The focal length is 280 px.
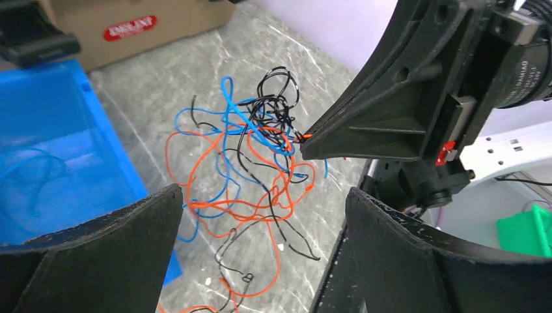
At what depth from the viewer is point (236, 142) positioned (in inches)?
17.31

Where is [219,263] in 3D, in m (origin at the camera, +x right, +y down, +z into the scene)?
(-0.070, 0.133, 0.354)

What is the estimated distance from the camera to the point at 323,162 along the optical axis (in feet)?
1.592

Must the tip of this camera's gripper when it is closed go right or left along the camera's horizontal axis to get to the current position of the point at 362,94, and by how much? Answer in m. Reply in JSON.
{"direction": "right", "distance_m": 0.060}

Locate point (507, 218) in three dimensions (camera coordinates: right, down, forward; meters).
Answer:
(0.463, 0.120, 0.554)

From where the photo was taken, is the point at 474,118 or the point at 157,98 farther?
the point at 157,98

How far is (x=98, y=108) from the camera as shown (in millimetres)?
270

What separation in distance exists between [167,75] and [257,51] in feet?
0.608

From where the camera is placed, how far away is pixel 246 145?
17.52 inches

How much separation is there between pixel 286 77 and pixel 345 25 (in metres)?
0.188

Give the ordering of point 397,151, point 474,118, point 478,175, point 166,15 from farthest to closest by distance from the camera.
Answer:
point 166,15 → point 478,175 → point 397,151 → point 474,118

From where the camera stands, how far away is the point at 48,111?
31.0cm

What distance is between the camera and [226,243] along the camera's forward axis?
1.204ft

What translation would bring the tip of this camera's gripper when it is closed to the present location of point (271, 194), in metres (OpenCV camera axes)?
(0.001, 0.037, 0.273)

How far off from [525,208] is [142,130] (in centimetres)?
80.6

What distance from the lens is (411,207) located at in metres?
0.437

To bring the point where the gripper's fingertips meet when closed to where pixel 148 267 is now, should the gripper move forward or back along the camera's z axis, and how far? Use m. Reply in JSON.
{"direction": "back", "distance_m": 0.042}

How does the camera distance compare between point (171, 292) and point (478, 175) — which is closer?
point (171, 292)

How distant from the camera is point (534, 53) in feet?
0.494

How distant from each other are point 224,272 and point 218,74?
1.045 ft

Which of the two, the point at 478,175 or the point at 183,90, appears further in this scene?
the point at 183,90

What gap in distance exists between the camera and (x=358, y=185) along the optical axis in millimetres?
490

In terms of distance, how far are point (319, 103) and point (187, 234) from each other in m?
0.340

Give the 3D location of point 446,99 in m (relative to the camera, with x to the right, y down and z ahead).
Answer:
(0.099, -0.034, 0.161)

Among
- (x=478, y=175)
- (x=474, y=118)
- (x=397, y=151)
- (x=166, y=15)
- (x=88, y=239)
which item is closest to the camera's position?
(x=88, y=239)

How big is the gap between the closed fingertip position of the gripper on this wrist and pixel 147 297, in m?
0.070

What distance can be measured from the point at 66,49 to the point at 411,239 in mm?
306
